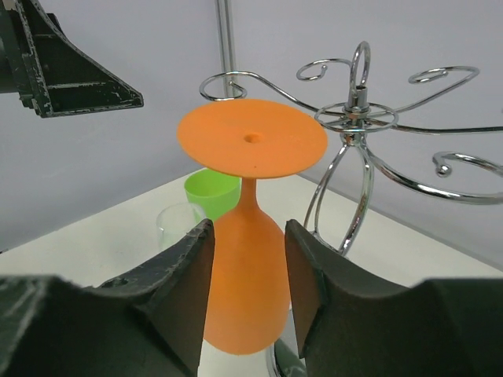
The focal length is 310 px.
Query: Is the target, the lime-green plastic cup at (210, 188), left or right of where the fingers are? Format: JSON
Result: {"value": "left"}
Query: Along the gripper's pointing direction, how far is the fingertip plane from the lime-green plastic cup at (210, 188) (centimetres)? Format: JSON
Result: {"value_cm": 23.7}
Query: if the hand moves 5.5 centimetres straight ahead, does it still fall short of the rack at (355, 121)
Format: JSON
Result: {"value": true}
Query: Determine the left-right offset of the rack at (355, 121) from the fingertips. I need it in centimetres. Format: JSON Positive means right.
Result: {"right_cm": 7.3}
